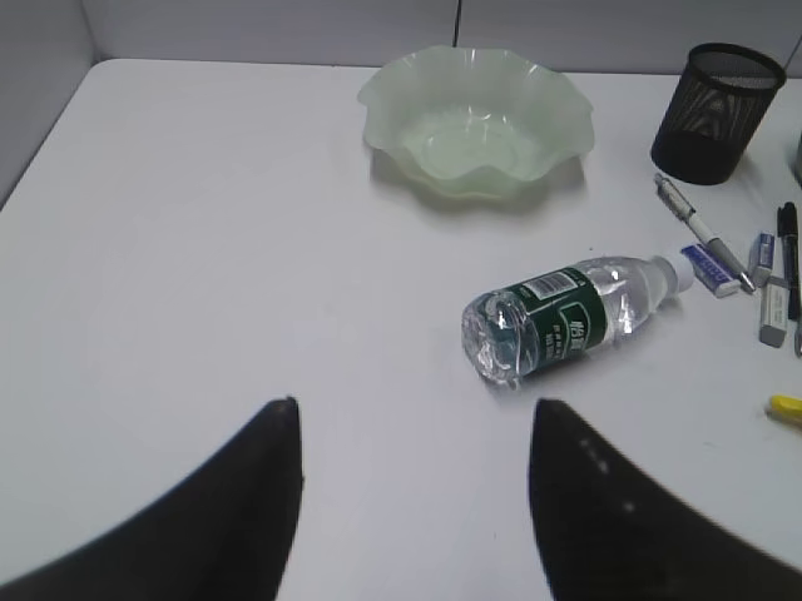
(1) Tell me the width of the bottle in the real world.
Solution: 55 mm
(2) how far the bottle at (x=533, y=324) from the eraser at (x=717, y=278)
Solution: 197 mm
(3) Which one is farther, camera-wise: the bottle or the pen holder at (x=728, y=87)?
Solution: The pen holder
